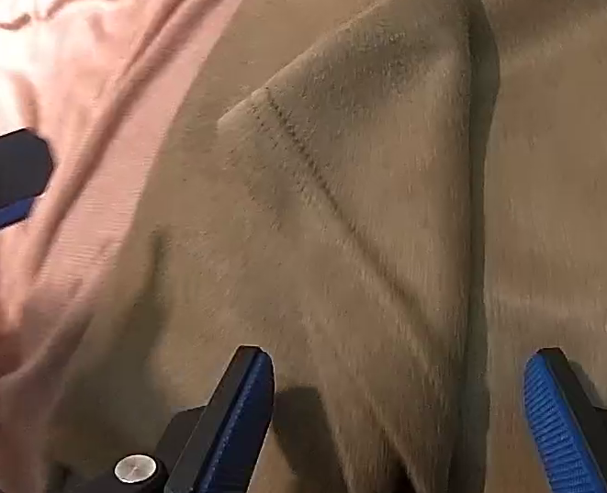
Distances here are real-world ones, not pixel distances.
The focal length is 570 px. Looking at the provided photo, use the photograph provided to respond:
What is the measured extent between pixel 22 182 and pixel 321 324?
0.103 meters

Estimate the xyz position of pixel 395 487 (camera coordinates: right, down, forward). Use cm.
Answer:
(1.9, 5.5, 12.5)

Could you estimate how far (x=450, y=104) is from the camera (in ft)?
0.480

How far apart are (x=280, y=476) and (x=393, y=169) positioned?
81mm

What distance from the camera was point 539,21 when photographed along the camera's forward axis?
6.04 inches

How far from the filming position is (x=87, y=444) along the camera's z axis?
0.593 feet

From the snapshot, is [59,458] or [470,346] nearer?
[470,346]

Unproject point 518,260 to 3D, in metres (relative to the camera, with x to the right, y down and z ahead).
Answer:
(0.051, 0.004, 0.135)

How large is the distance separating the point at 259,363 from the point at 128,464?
4.0 centimetres

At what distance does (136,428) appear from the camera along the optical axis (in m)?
0.173

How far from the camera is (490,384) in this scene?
0.128 meters

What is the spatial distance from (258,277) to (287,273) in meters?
0.011

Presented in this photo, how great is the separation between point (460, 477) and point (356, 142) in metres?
0.086

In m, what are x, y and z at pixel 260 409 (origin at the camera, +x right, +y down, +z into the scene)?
(-0.009, 0.032, 0.113)

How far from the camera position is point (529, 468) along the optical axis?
115 mm

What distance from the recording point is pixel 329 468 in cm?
13.2

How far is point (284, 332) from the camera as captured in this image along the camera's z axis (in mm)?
150

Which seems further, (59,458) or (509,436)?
(59,458)

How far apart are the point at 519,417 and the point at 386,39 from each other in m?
0.102

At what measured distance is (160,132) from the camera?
269 millimetres
